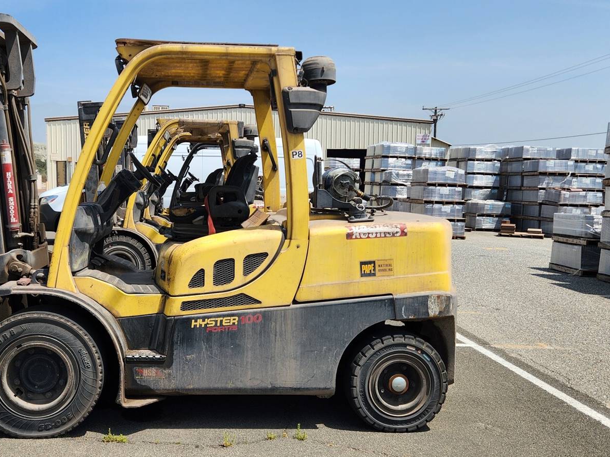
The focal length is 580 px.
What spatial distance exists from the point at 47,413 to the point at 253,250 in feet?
5.66

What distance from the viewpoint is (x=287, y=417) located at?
4.30 meters

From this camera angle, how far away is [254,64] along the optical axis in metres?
4.14

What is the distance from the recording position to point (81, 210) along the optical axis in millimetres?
3926

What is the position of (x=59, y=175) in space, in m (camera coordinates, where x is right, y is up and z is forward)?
(-12.90, 2.80, 29.26)

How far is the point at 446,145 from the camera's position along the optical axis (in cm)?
3450

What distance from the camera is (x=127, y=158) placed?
10501 mm

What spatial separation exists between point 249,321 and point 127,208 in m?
5.61

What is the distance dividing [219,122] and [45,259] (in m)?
6.40

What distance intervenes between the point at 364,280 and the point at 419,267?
42 centimetres

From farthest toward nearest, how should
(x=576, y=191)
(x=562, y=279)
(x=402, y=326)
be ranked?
(x=576, y=191), (x=562, y=279), (x=402, y=326)

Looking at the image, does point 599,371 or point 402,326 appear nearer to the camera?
point 402,326

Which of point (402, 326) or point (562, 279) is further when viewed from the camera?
point (562, 279)

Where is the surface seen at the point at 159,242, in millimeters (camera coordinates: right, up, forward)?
(-2345, -232, 9124)

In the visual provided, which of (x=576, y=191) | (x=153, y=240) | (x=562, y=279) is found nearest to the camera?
(x=153, y=240)

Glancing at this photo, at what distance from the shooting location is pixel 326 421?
14.0ft

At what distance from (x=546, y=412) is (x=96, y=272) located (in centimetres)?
359

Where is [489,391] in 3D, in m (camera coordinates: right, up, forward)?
(1.54, -1.38, 5.13)

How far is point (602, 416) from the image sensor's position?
473 centimetres

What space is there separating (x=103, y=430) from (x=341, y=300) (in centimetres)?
186

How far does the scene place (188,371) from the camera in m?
3.82

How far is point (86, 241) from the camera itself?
405 cm

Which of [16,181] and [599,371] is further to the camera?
[599,371]
